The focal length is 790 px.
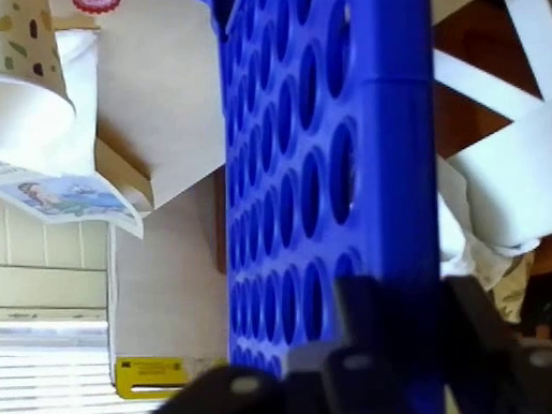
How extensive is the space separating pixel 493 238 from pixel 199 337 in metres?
1.197

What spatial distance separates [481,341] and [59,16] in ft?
1.572

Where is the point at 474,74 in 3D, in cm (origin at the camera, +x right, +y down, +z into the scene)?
(17.0, -11.4, 68.2)

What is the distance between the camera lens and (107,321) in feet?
5.596

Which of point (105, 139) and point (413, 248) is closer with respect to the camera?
point (413, 248)

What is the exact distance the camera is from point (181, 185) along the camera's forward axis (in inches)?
34.44

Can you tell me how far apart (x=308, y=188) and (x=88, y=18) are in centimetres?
40.0

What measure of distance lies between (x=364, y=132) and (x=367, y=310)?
0.117ft

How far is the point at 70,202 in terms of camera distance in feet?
2.657

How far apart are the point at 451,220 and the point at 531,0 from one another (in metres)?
0.182

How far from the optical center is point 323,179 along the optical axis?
18.8 centimetres

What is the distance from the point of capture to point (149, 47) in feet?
1.981

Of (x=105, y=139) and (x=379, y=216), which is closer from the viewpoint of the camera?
(x=379, y=216)

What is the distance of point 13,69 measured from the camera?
1.362 ft

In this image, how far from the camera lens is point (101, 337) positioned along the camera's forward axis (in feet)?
5.615

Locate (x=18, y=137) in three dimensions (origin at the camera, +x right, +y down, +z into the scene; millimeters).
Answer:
(-157, -42, 481)

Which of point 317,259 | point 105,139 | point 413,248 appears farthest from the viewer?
point 105,139

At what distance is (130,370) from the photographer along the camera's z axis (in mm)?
1657

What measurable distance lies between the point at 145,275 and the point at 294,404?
1.656 metres

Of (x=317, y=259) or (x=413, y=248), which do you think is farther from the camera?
(x=317, y=259)

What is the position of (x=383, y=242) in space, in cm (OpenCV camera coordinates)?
(2.1, 0.7, 15.4)

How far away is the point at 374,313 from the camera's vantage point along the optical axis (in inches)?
5.83

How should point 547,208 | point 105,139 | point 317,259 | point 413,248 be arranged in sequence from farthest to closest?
point 105,139
point 547,208
point 317,259
point 413,248
